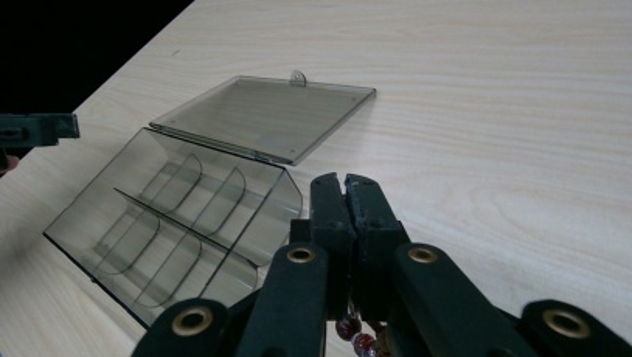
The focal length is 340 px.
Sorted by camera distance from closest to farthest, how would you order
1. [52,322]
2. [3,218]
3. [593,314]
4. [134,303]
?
[593,314]
[134,303]
[52,322]
[3,218]

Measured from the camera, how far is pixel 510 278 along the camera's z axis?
180 mm

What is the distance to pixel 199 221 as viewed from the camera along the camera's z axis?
0.281 metres

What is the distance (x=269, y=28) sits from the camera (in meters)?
0.453

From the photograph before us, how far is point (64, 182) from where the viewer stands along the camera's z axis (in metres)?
0.398

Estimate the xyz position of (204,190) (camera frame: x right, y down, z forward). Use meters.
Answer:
(-0.100, 0.011, 0.302)

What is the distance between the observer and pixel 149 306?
9.66 inches

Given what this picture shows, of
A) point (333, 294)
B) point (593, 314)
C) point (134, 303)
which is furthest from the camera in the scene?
point (134, 303)

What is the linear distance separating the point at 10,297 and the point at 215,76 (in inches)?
12.16

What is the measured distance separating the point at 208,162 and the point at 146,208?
0.066m

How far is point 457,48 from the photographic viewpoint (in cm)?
30.2

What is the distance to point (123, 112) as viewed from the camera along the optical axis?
1.489 ft

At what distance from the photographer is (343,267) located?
3.04 inches

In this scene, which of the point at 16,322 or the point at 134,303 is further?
the point at 16,322

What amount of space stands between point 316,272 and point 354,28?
370 millimetres

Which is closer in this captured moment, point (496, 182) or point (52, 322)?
point (496, 182)

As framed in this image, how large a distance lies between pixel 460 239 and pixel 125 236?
27.7 cm

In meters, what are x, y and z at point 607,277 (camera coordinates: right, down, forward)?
(0.143, 0.048, 0.166)

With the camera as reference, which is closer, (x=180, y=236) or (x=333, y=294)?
(x=333, y=294)

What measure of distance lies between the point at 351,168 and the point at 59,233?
249 millimetres

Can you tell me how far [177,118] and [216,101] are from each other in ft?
0.167

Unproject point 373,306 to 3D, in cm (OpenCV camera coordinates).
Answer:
(1.3, 2.9, 7.6)

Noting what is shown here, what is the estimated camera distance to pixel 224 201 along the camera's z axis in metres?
0.285
